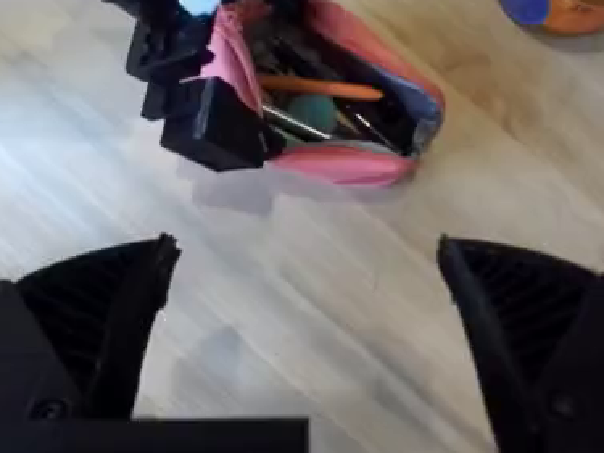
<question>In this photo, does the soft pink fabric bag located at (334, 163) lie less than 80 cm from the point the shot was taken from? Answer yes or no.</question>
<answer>Yes</answer>
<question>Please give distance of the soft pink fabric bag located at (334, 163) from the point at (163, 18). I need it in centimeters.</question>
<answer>roughly 15.7 cm</answer>
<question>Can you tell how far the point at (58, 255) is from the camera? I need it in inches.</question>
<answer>The camera is 17.7 in from the point at (58, 255).</answer>
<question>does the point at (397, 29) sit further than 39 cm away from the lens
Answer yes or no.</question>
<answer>Yes</answer>
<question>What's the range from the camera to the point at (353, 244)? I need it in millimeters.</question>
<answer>482 mm.</answer>
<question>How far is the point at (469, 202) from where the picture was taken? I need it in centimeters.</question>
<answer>It's 50.1 cm away.</answer>
